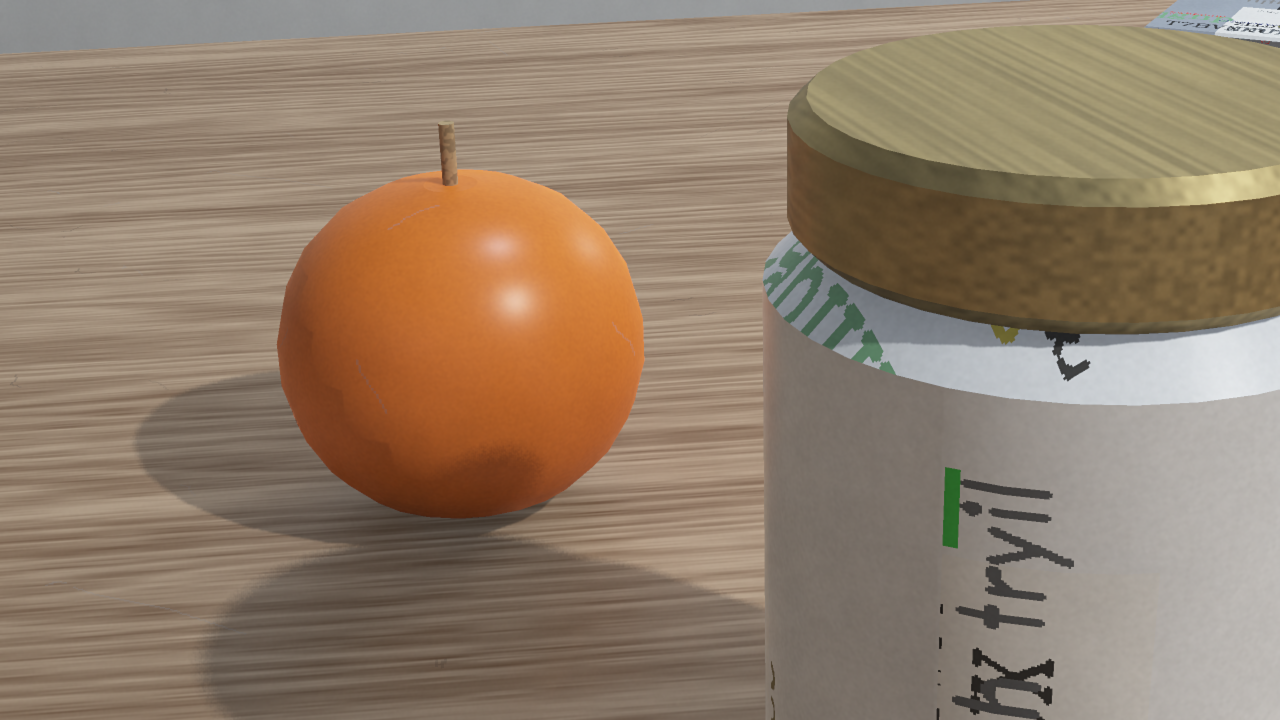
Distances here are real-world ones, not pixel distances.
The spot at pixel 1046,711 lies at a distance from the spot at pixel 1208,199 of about 53 mm.
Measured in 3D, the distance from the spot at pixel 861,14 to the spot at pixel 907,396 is 477 mm.
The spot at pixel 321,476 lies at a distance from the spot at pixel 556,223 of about 69 mm.
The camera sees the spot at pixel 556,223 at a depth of 306 mm.
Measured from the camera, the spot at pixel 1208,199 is 171 mm away.
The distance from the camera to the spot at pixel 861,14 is 642 mm.
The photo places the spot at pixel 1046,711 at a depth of 189 mm.
